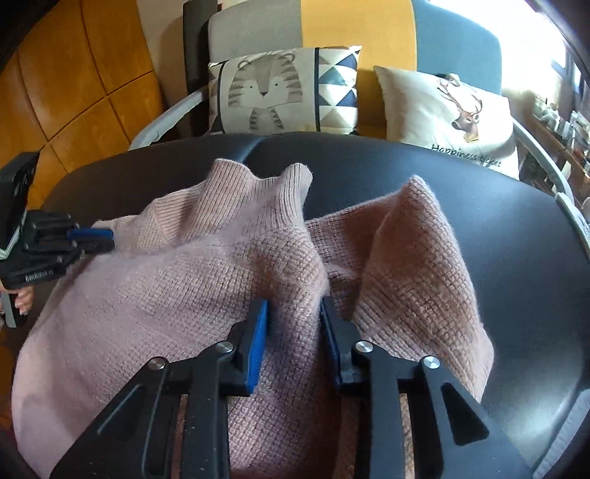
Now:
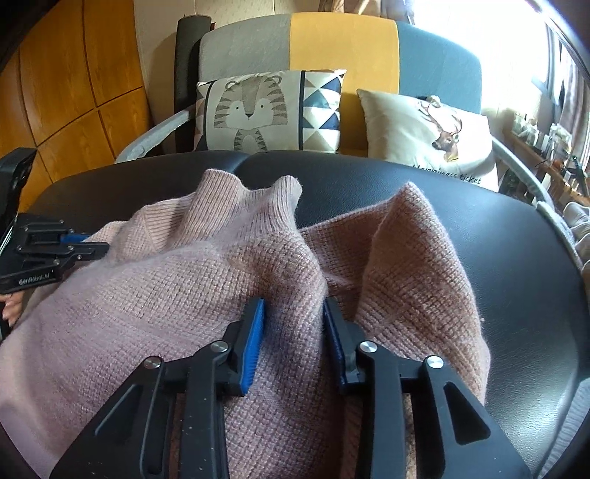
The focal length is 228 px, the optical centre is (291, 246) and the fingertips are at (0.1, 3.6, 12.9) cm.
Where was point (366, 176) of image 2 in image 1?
[381, 160]
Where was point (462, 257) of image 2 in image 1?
[469, 254]
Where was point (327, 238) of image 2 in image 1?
[337, 229]
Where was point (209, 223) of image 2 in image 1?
[218, 214]
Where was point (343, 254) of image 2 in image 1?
[352, 246]
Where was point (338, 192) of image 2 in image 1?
[353, 177]
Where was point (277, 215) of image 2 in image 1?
[282, 209]
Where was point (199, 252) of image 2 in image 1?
[207, 250]
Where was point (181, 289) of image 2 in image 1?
[190, 288]
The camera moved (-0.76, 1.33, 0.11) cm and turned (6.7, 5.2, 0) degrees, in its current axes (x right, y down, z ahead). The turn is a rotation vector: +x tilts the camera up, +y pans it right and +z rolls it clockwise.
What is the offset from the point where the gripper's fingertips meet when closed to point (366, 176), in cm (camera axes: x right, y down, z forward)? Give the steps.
In image 1: (381, 160)
Lens distortion: too large to triangulate
Depth ~ 27.0 cm
Right of the camera ~ 9.6 cm
Down from the camera ~ -9.0 cm
Offset = (right, down, depth) - fingertips = (9.6, -9.0, 27.0) - (0.1, 3.6, 12.9) = (9.5, -12.6, 14.1) cm
Between the fingers? no
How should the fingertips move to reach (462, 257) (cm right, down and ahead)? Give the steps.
In image 1: (469, 254)
Lens distortion: too large to triangulate
Depth ~ 18.1 cm
Right of the camera ~ 17.2 cm
Down from the camera ~ 1.1 cm
Offset = (right, down, depth) - fingertips = (17.2, 1.1, 18.1) - (0.1, 3.6, 12.9) = (17.1, -2.5, 5.2) cm
Between the fingers? no
